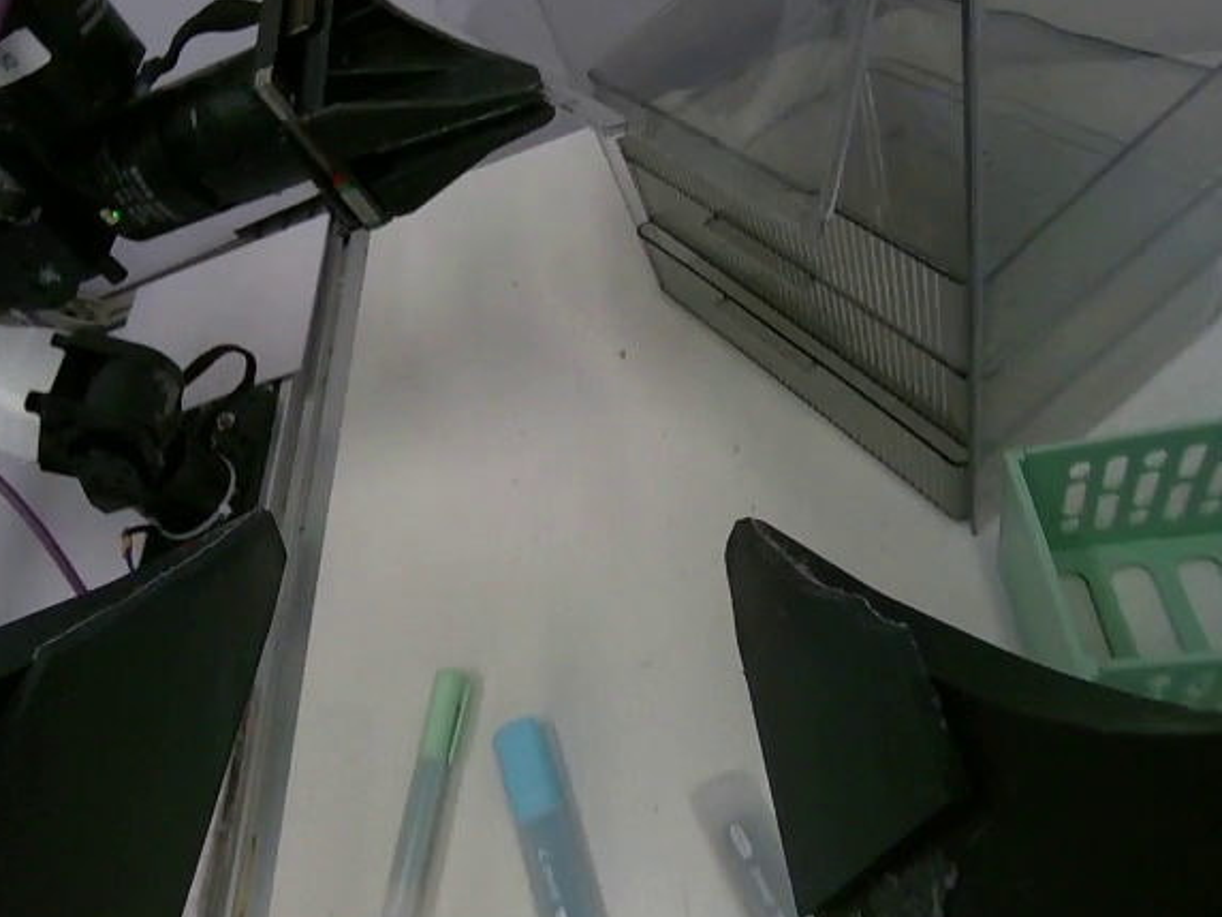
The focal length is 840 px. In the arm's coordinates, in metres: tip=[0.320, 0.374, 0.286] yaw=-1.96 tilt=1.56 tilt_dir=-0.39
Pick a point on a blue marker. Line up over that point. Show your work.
Blue marker: pixel (550, 813)
Spot straight below the gripper: (746, 846)
Offset right in the image ≈ -0.084 m
Offset up in the image ≈ 0.020 m
Image right, in the arm's axes = (cos(yaw), sin(yaw)) = (cos(-1.96), sin(-1.96)) = (-0.379, -0.925)
Image up, in the arm's axes = (-sin(yaw), cos(yaw)) = (0.925, -0.379)
Move = offset right · image right + offset up · image up = -0.084 · (-0.379, -0.925) + 0.020 · (0.925, -0.379) = (0.050, 0.070) m
Target = tip + move = (0.320, 0.374) + (0.050, 0.070) = (0.370, 0.444) m
Length of the move = √(0.050² + 0.070²) = 0.086 m
Already lined up (within 0.02 m)? 0.086 ≥ 0.02, so no
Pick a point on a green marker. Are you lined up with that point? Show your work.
Green marker: pixel (428, 791)
Spot straight below the gripper: (746, 846)
Offset right in the image ≈ -0.145 m
Offset up in the image ≈ 0.035 m
Image right, in the arm's axes = (cos(yaw), sin(yaw)) = (cos(-1.96), sin(-1.96)) = (-0.379, -0.925)
Image up, in the arm's axes = (-sin(yaw), cos(yaw)) = (0.925, -0.379)
Move = offset right · image right + offset up · image up = -0.145 · (-0.379, -0.925) + 0.035 · (0.925, -0.379) = (0.087, 0.121) m
Target = tip + move = (0.320, 0.374) + (0.087, 0.121) = (0.407, 0.495) m
Length of the move = √(0.087² + 0.121²) = 0.149 m
Lined up (within 0.02 m)? 0.149 ≥ 0.02, so no
